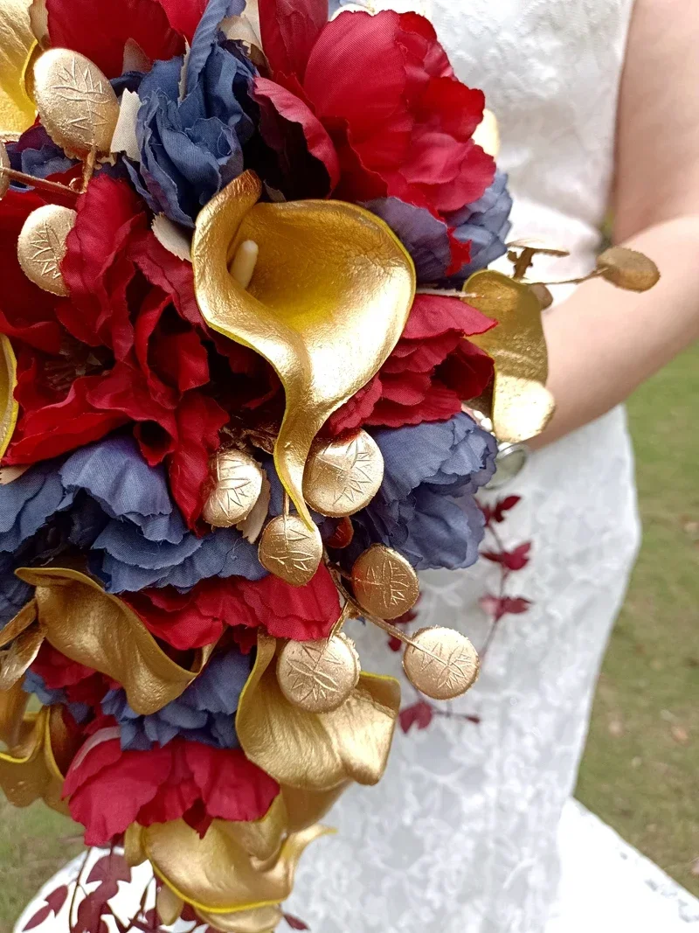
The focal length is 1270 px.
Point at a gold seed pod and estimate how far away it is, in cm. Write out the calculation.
Location: (74, 102)
Edge pixels: (51, 50), (99, 154)
Span in pixels = √((99 - 51)² + (154 - 50)²) = 115 px
Actual span ≈ 3.4 cm
Distance = focal length · actual span / span in pixels = 1270 · 3.4 / 115 = 37.5 cm
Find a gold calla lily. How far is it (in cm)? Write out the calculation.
Location: (304, 303)
Edge pixels: (251, 171), (309, 525)
Span in pixels = √((309 - 251)² + (525 - 171)²) = 359 px
Actual span ≈ 11.1 cm
Distance = focal length · actual span / span in pixels = 1270 · 11.1 / 359 = 39.3 cm
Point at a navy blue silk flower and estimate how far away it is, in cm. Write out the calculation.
Location: (429, 493)
Edge pixels: (403, 553), (466, 415)
Span in pixels = √((466 - 403)² + (553 - 415)²) = 152 px
Actual span ≈ 5.0 cm
Distance = focal length · actual span / span in pixels = 1270 · 5.0 / 152 = 41.8 cm
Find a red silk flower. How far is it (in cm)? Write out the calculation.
Location: (239, 609)
Edge pixels: (131, 608), (338, 603)
Span in pixels = √((338 - 131)² + (608 - 603)²) = 207 px
Actual span ≈ 6.4 cm
Distance = focal length · actual span / span in pixels = 1270 · 6.4 / 207 = 39.3 cm
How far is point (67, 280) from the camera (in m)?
0.37
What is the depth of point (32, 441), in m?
0.36
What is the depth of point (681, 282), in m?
0.58
